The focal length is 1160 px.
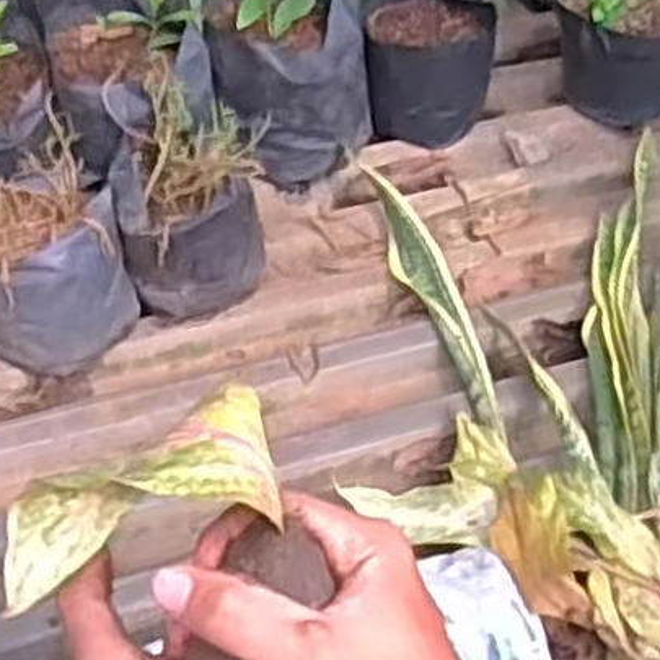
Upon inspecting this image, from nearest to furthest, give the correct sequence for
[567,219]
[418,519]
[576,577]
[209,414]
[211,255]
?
[209,414]
[576,577]
[418,519]
[211,255]
[567,219]

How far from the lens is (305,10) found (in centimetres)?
108.9

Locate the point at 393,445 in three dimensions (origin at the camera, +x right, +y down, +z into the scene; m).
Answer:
(0.051, 0.092, 0.922)

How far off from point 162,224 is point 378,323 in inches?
8.21

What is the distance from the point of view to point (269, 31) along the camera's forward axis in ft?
3.53

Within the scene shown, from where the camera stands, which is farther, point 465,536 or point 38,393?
point 38,393

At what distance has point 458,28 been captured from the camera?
111.7cm

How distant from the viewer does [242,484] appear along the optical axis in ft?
1.24

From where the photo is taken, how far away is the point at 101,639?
1.408ft

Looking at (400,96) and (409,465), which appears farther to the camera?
(400,96)

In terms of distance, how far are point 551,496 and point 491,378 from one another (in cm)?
16.0

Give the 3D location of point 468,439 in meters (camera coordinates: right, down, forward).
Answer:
(0.108, 0.085, 0.896)

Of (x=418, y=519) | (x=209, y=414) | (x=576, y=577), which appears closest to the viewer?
(x=209, y=414)

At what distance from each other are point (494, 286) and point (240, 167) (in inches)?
9.98

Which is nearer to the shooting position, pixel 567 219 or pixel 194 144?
pixel 194 144

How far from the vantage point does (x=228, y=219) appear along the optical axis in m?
0.95

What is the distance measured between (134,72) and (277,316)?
24.2 cm

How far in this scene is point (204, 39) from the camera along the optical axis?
1054 millimetres

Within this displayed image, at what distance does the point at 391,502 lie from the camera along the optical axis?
0.87 metres

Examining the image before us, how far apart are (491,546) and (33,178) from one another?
0.48 m

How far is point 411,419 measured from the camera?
0.94 m

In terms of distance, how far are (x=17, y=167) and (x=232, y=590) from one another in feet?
2.22

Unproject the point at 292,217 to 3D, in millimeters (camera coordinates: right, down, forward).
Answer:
(-34, -103, 1065)
